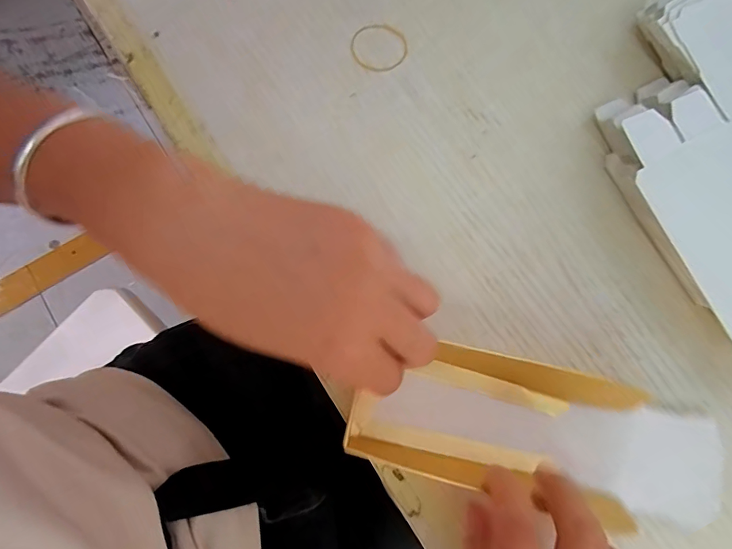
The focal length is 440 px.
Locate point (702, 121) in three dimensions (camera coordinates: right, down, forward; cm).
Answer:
(18.4, -8.4, 24.2)

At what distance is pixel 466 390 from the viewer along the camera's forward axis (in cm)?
23.1

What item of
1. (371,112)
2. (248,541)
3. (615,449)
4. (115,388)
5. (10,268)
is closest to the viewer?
(615,449)

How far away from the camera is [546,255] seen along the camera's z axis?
0.818 feet

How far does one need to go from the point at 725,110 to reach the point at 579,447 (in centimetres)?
20.1

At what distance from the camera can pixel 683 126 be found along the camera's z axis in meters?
0.240

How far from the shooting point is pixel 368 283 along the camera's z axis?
0.543 ft

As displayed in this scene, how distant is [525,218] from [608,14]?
0.152 meters

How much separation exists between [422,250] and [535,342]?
7.9cm

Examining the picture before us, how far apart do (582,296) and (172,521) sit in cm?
28.7

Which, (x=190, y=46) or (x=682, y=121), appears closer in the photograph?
(x=682, y=121)

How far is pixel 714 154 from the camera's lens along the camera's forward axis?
0.782 ft

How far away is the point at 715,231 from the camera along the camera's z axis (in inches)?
9.02

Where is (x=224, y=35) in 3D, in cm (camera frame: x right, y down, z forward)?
(-8.9, -14.9, 27.6)

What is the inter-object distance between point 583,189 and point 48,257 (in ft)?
3.714

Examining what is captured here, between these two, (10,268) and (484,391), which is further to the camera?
(10,268)

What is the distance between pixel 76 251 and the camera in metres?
1.008

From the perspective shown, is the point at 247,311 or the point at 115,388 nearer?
the point at 247,311

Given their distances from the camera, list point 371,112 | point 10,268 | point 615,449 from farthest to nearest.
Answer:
point 10,268
point 371,112
point 615,449

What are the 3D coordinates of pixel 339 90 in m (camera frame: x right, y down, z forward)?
(-0.016, -0.113, 0.272)

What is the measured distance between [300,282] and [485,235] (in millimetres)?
131

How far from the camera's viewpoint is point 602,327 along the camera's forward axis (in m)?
0.241

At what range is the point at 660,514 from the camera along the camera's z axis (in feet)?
0.707
